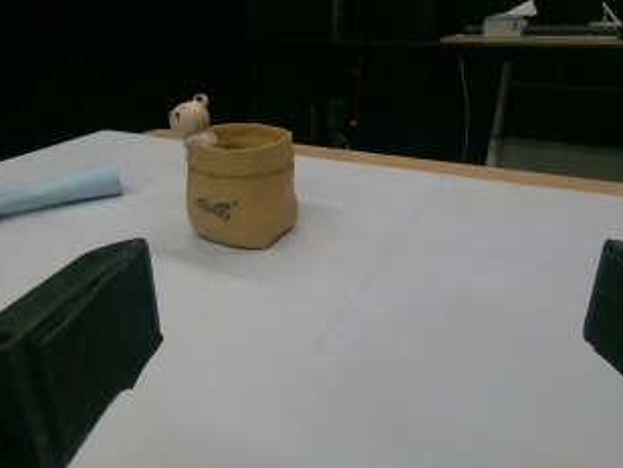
The estimated width of the small tan sack-shaped ceramic pot at (240, 194) is 7.6 cm.
The depth of the small tan sack-shaped ceramic pot at (240, 194) is 30.1 cm.
